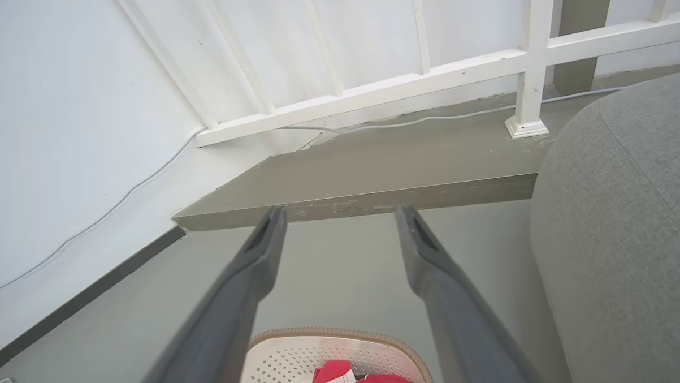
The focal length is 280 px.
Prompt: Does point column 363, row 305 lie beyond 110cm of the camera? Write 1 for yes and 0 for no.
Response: 0

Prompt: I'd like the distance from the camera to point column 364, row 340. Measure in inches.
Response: 13.7in

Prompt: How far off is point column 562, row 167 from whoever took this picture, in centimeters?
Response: 29.2cm

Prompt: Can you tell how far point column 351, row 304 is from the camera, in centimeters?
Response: 52.4cm

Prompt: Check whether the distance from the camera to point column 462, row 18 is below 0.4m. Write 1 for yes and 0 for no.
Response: 0

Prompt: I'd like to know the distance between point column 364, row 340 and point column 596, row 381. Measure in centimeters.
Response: 22.3cm

